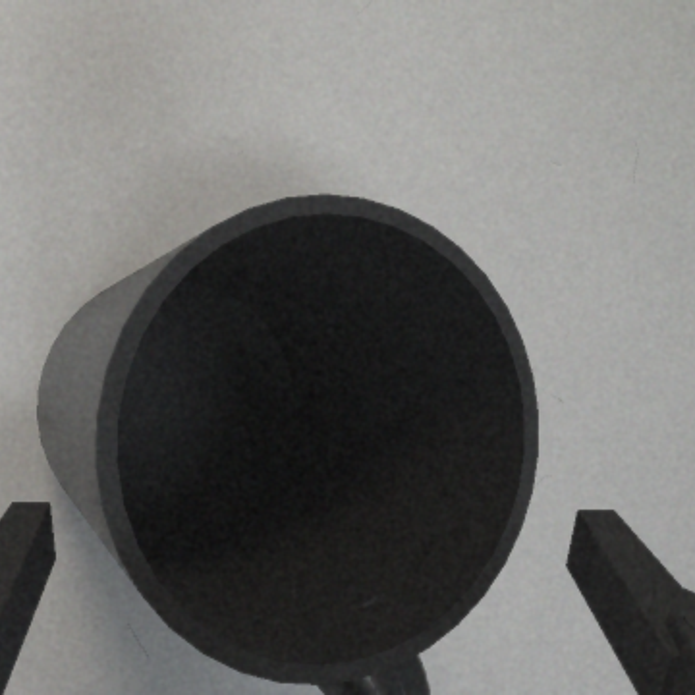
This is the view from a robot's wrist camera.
1. I'm trying to aim at the surface at (31, 105) — tell me the sideways and up/down shift.
Move 7.0cm to the left and 6.3cm up.
2. closest to fingertips? the surface at (78, 37) / the mug at (302, 439)
That's the mug at (302, 439).
3. Tell me whether the surface at (170, 427) sits left of the fingers. Yes or no?
yes
4. How much more must the gripper move forward for its fingers to be level with the surface at (170, 427)?
Looks like 7.5cm.
5. How much further along its pointing direction must the tool tip go to reach the level of the surface at (31, 105)?
Approximately 10.2cm.
